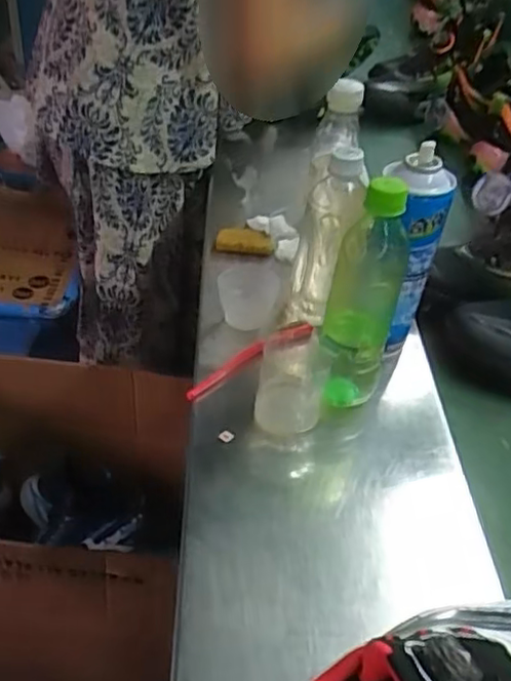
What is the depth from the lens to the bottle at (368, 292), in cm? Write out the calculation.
Opposite edges: (393, 177), (335, 408)
Actual span across the line of sight ~ 20.8 cm
Span in the image = sqrt((393 - 335)**2 + (408 - 177)**2) = 238 px
Focal length ~ 660 px
Depth = focal length * actual span / span in the image = 660 * 20.8 / 238 = 57.7 cm
